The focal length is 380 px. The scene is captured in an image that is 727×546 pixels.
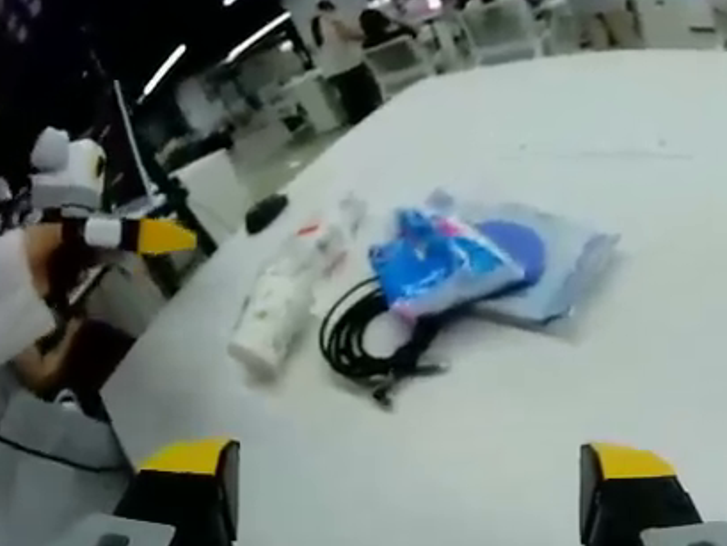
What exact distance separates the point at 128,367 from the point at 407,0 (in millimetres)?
3727

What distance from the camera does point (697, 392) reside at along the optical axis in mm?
151

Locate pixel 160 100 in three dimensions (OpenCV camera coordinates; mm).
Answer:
(-2849, -2331, 4241)

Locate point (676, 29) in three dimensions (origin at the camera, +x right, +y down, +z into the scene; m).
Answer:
(2.253, -1.833, 1.589)

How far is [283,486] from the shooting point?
247 millimetres

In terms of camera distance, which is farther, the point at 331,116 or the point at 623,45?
the point at 331,116

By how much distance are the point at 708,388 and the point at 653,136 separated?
36.0cm

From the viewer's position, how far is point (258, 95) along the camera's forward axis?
4.522 metres

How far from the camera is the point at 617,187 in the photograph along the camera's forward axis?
319 millimetres

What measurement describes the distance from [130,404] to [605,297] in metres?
0.570

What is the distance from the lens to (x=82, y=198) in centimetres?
26.2

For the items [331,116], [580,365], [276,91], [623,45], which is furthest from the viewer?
[276,91]

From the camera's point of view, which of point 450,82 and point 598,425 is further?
point 450,82

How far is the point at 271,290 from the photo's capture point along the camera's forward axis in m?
0.349

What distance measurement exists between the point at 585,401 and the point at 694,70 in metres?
0.746

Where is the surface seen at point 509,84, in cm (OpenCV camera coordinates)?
(32.1, -42.8, 72.6)

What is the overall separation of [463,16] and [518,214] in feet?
7.606

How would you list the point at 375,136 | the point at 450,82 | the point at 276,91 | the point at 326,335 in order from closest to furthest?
the point at 326,335, the point at 375,136, the point at 450,82, the point at 276,91

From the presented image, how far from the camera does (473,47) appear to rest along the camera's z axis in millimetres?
2111

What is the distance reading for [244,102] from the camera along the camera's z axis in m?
4.563

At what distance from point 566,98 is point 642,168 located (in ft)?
0.963

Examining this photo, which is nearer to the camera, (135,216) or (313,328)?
(313,328)

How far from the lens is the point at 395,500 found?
0.205 metres
